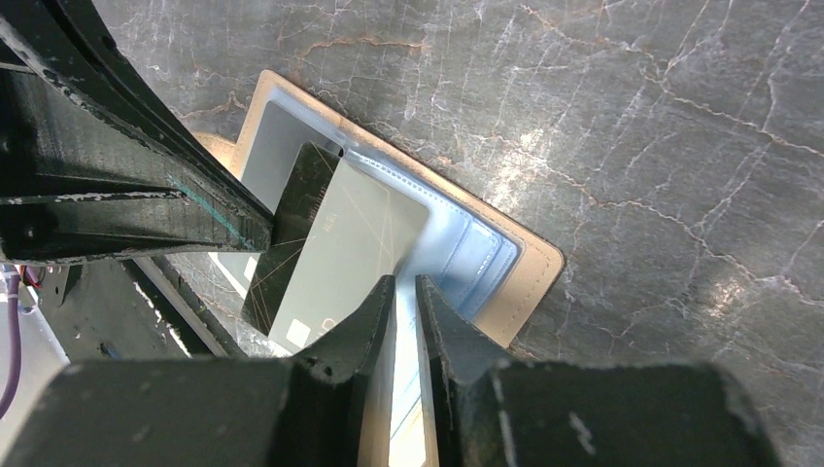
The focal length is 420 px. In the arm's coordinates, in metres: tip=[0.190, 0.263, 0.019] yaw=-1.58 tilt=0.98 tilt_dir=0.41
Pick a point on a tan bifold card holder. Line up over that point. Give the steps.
Tan bifold card holder: at (290, 122)
Spot straight below the gripper: (423, 279)
Offset right in the image: about -0.067 m
Offset up in the image: about 0.066 m
Image right, in the arm's axes = (cos(yaw), sin(yaw)) = (cos(-1.58), sin(-1.58)) = (-0.009, -1.000)
Image up, in the arm's axes = (-sin(yaw), cos(yaw)) = (1.000, -0.009)
Move = offset right * image right + offset up * image up = -0.067 * (-0.009, -1.000) + 0.066 * (1.000, -0.009) = (0.067, 0.066) m
Target = tip + move = (0.190, 0.263) + (0.067, 0.066) = (0.257, 0.329) m
Length of the move = sqrt(0.067^2 + 0.066^2) = 0.094 m
Lined up before the move (within 0.02 m)? 0.094 >= 0.02, so no
